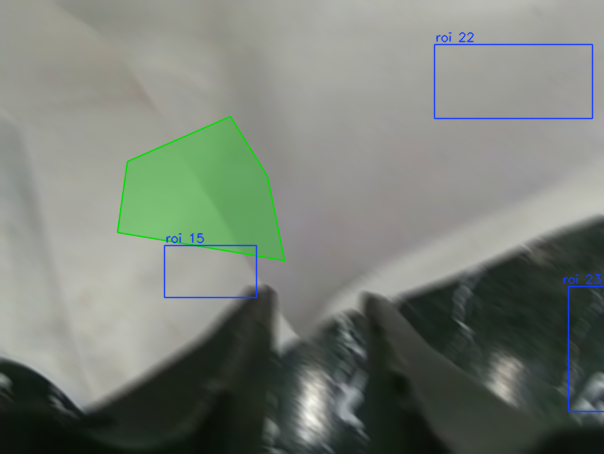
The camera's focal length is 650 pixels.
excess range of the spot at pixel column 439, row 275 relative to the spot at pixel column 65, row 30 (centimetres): 3.9
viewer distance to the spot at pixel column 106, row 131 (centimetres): 17.7
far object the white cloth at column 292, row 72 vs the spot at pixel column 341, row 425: spot at pixel column 341, row 425
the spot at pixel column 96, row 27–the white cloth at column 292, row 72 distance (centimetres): 5.1
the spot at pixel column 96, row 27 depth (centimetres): 16.5
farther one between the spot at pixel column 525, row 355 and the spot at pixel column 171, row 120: spot at pixel column 525, row 355
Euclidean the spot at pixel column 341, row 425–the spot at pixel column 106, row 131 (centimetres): 14.9
